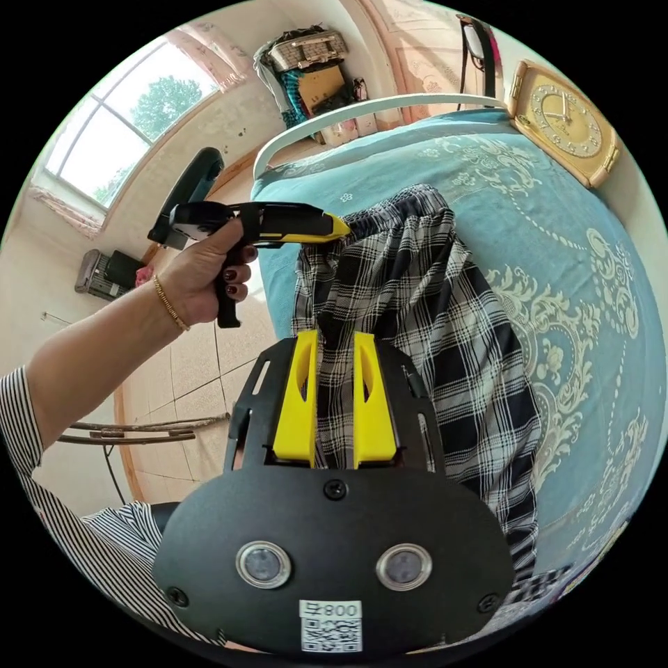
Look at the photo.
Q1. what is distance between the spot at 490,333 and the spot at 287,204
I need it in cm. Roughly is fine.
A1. 23

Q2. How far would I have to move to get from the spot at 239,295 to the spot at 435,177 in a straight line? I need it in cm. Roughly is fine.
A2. 35

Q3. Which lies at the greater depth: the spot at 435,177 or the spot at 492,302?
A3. spot at 435,177

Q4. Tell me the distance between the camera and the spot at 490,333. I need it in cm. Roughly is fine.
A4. 16

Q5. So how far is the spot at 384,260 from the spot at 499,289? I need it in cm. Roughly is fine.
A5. 14

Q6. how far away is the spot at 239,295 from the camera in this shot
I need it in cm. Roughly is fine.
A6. 18

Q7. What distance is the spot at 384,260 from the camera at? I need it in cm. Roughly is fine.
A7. 20

